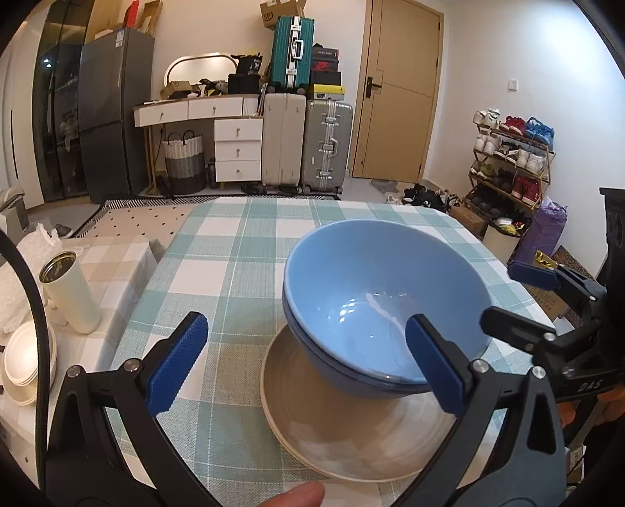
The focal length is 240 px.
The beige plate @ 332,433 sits 6.8 inches from the camera.
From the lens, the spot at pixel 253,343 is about 10.8 inches away.
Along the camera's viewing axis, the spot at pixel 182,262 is 15.5 inches out.
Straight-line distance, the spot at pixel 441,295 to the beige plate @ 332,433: 7.1 inches.
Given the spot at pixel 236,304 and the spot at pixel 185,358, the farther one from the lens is the spot at pixel 236,304.
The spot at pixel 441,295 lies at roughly 8.8 inches from the camera.
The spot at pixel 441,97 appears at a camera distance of 101.1 inches.
